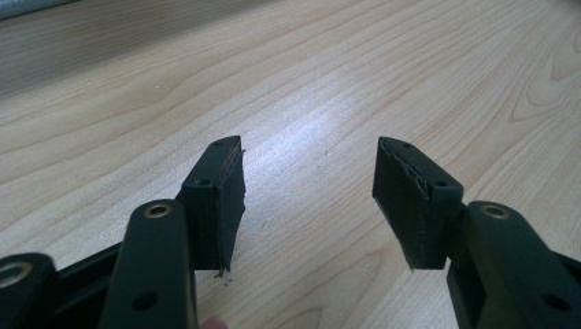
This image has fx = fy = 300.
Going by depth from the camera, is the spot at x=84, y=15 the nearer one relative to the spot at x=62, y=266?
No

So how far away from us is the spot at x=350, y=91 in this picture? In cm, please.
17.7 centimeters

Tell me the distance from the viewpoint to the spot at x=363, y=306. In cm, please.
12.9 centimeters

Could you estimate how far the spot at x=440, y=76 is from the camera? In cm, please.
20.1 centimeters

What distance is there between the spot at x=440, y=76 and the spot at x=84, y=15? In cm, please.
21.7 centimeters

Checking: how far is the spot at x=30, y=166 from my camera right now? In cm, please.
12.2 centimeters

